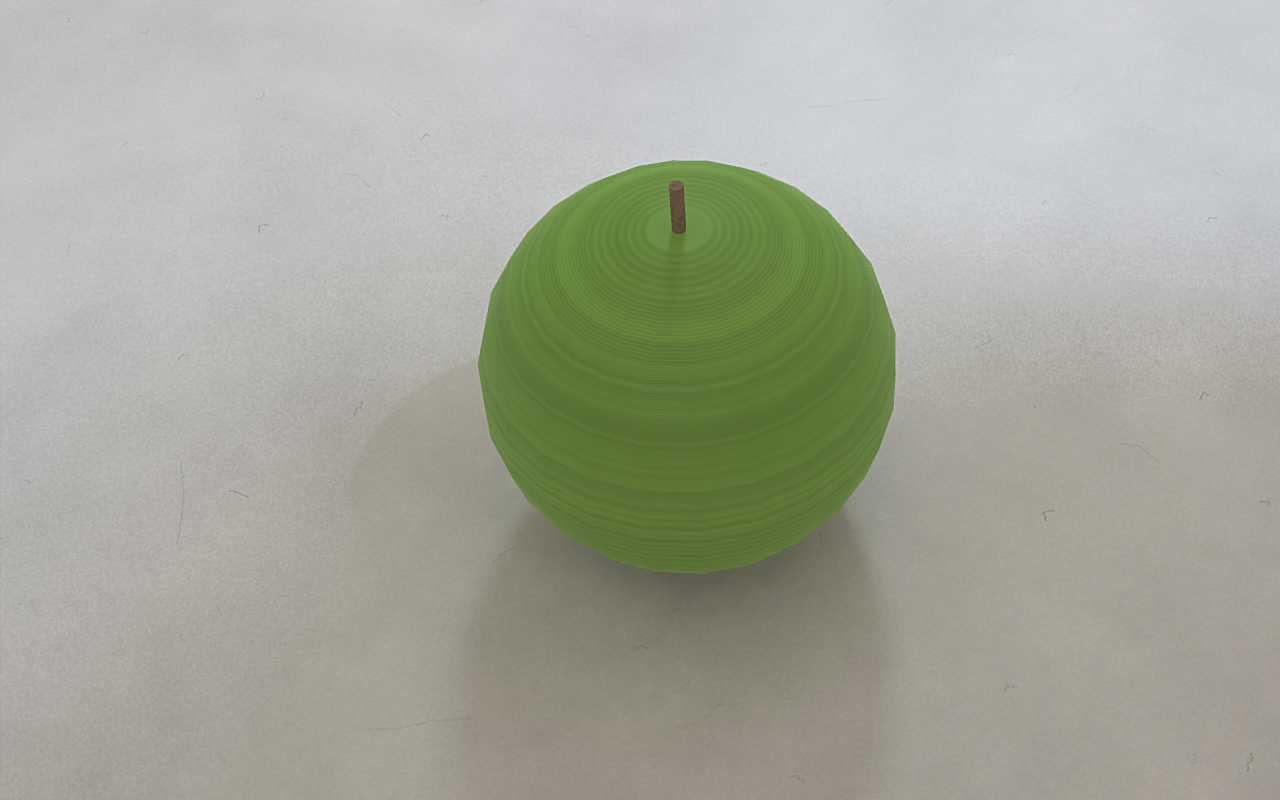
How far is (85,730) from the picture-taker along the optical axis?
35.4 cm

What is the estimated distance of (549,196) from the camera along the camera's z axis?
17.30 inches

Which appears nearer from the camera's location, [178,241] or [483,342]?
[483,342]

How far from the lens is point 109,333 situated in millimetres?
419

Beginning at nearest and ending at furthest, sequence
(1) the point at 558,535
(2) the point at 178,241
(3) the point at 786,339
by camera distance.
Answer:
(3) the point at 786,339 → (1) the point at 558,535 → (2) the point at 178,241

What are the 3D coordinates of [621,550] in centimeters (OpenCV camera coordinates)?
(-0.3, 2.7, 34.1)

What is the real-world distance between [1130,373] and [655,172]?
0.381ft

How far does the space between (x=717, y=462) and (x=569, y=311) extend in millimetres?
36

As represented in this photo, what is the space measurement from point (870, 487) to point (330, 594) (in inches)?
4.24

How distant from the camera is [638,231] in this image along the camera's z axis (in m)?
0.33

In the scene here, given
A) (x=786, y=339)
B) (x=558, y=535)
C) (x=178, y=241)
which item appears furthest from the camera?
(x=178, y=241)

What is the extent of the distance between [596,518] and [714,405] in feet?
0.10

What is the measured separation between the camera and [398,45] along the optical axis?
478 mm

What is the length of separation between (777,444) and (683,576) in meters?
0.05

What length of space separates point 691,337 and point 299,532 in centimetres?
10.5

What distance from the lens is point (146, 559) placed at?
1.242ft

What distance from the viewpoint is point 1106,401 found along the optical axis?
1.281 feet

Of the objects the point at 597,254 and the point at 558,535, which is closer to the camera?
the point at 597,254

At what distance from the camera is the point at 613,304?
32.3cm

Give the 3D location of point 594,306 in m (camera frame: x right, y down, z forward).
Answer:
(-0.008, -0.016, 0.324)

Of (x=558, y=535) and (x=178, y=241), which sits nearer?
(x=558, y=535)

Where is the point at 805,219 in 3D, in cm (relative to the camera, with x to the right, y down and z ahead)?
(2.9, -3.2, 33.7)

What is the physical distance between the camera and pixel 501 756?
34.5cm
